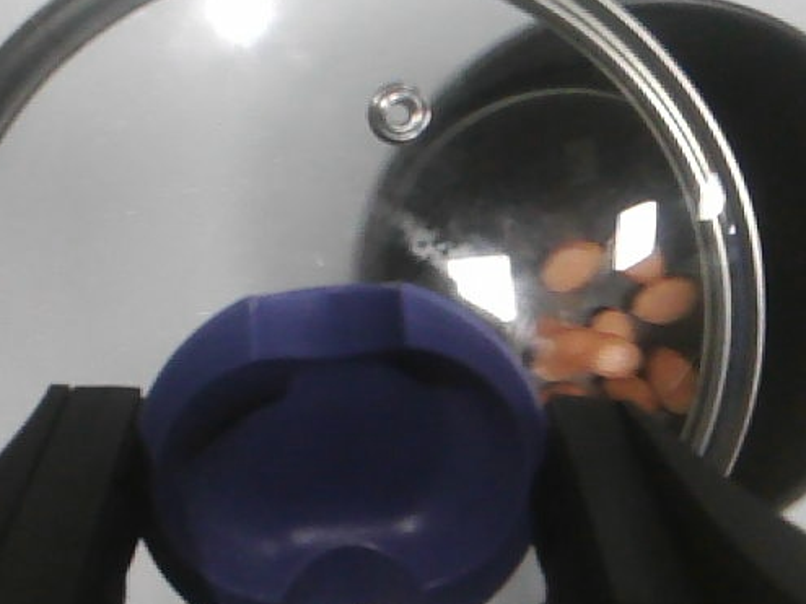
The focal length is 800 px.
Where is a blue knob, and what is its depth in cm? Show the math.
Location: (344, 437)
Opposite edges: (151, 483), (542, 447)
Span in pixels = √((542 - 151)² + (483 - 447)²) = 393 px
Real span ≈ 4.9 cm
Distance from the camera = focal length · real span / span in pixels = 800 · 4.9 / 393 = 10.0 cm
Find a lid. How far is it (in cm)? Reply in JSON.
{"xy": [225, 122], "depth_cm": 32.7}
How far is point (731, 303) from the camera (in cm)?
15.7
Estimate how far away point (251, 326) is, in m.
0.094
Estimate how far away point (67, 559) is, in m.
0.079
